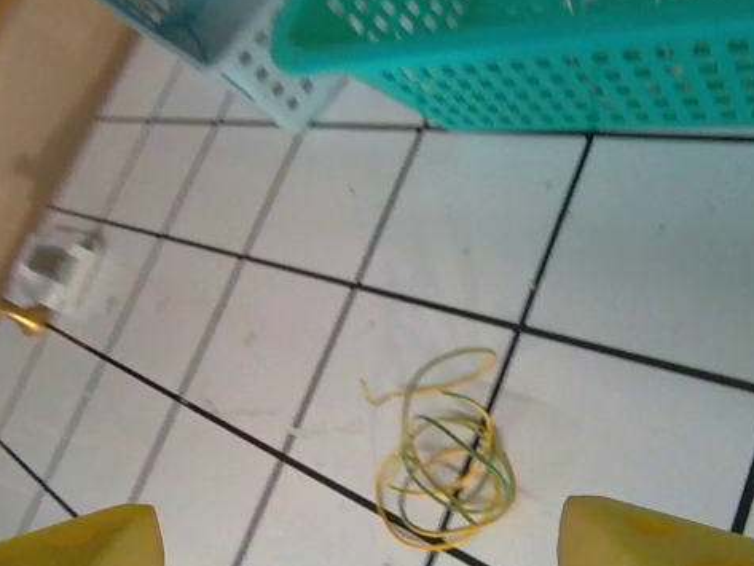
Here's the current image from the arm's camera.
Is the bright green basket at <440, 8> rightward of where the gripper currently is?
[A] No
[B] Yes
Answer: B
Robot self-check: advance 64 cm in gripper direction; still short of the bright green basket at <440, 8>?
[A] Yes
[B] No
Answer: B
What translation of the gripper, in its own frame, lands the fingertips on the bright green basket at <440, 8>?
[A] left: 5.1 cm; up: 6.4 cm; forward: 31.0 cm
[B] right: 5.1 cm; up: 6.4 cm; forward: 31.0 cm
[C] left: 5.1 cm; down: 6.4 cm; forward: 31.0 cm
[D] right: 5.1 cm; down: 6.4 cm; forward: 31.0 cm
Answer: B
